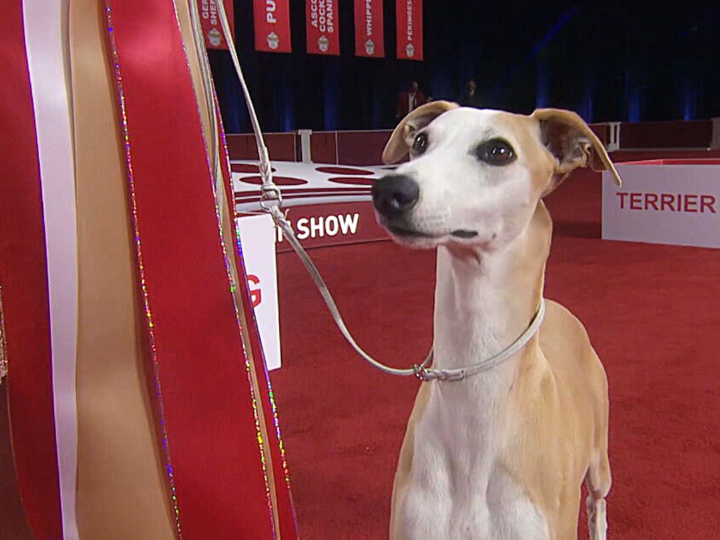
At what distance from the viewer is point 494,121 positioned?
129 cm

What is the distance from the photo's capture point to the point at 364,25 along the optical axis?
40.2ft

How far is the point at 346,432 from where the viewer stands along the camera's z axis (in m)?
2.60

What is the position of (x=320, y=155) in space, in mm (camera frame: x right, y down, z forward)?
(-569, -1666, 12182)

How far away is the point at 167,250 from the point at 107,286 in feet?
0.21

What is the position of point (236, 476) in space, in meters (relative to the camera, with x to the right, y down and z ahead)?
(-0.12, 0.21, 0.84)

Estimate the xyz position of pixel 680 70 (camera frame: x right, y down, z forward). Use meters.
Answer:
(6.49, -4.04, 16.79)

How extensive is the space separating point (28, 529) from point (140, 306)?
0.44 m

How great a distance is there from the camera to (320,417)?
2721 mm

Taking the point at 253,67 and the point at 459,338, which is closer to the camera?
the point at 459,338

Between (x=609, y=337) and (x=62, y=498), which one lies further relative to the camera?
(x=609, y=337)

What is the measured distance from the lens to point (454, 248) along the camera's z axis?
4.04 ft

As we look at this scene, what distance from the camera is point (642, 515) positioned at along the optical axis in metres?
2.03

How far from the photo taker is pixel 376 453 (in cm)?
244

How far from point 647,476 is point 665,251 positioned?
3.57 metres

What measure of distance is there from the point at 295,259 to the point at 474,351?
454 cm

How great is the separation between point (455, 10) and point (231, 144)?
19.9ft

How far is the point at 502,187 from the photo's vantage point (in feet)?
4.05

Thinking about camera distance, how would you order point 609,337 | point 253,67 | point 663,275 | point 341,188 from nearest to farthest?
point 609,337 → point 663,275 → point 341,188 → point 253,67

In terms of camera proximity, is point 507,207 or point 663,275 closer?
point 507,207

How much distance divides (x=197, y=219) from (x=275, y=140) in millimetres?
10956

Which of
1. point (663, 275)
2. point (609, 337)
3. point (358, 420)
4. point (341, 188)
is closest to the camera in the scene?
point (358, 420)

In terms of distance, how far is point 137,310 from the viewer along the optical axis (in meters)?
0.78
